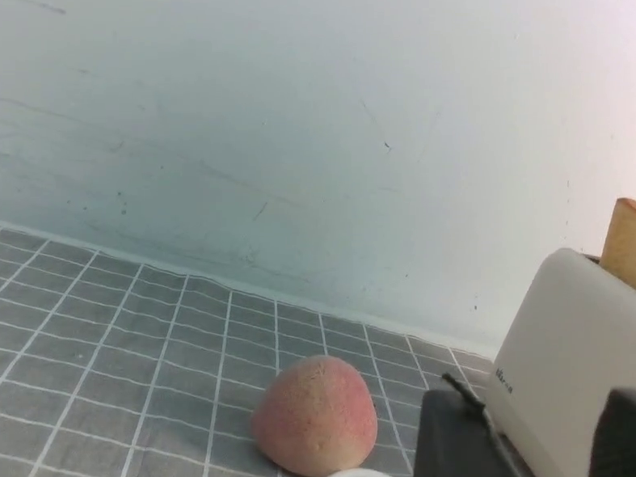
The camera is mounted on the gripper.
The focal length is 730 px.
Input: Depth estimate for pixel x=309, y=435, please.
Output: 43.5 cm.
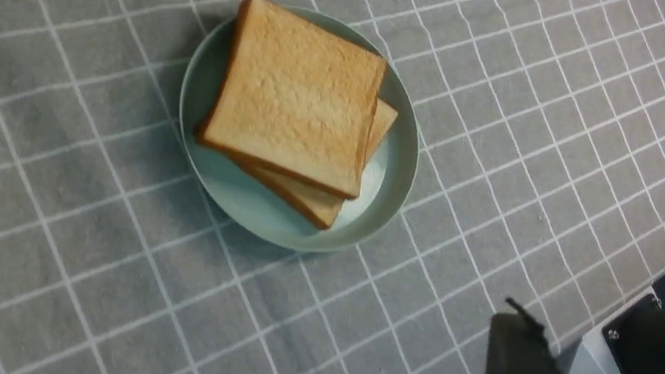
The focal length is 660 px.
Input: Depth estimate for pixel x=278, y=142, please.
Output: 43.7 cm.
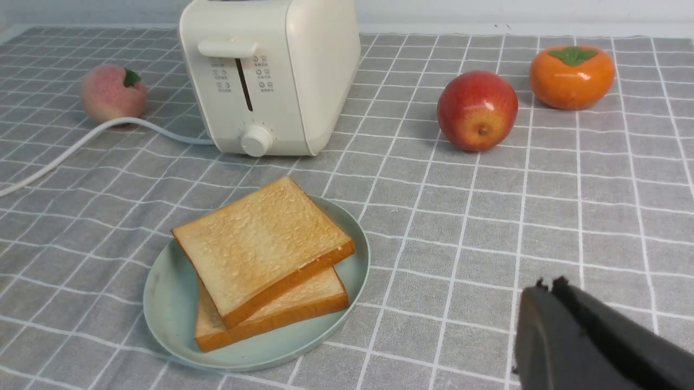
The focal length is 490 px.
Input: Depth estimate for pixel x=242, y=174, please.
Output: 54.2 cm.
